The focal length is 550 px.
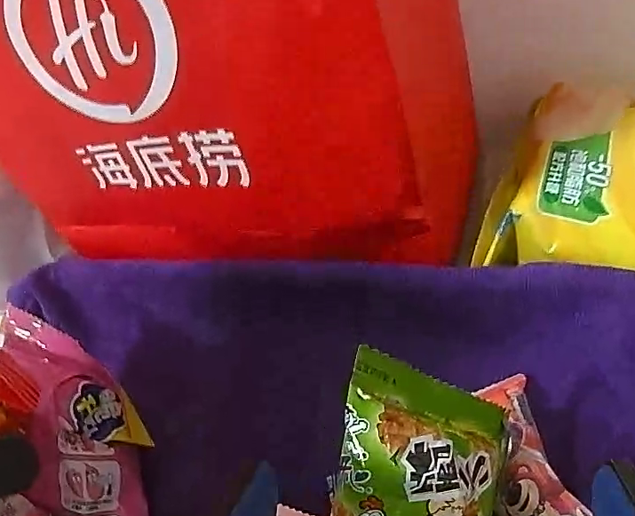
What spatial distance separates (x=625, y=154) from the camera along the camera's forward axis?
0.659 feet

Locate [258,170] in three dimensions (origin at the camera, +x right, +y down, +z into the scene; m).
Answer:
(-0.023, -0.033, 0.204)

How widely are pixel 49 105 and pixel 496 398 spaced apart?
22.3 centimetres

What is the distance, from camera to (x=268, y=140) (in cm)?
19.1

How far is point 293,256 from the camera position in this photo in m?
0.236

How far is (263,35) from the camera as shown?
0.513 feet

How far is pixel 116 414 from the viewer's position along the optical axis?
0.209 meters

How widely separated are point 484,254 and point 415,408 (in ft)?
0.337

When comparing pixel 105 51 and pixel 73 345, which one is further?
pixel 73 345

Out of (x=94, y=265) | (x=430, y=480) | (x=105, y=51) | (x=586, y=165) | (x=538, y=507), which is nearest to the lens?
(x=430, y=480)

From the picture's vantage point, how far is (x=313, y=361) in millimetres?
236

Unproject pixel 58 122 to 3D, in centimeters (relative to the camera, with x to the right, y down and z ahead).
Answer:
(-11.9, -6.2, 22.3)

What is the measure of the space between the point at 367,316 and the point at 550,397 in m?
0.082

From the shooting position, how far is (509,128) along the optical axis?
27.9 centimetres

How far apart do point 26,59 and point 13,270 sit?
17.2cm

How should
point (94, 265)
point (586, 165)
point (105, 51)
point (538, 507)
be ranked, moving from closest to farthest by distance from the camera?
point (538, 507), point (105, 51), point (586, 165), point (94, 265)

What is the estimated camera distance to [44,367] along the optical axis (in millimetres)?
205

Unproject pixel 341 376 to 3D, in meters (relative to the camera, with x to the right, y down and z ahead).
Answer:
(0.010, 0.049, 0.226)

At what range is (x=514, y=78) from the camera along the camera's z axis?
0.260 m

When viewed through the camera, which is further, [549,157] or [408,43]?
[549,157]

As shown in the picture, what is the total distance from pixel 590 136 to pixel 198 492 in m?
0.226

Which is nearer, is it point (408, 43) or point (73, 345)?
point (408, 43)

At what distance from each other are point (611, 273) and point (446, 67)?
0.106m
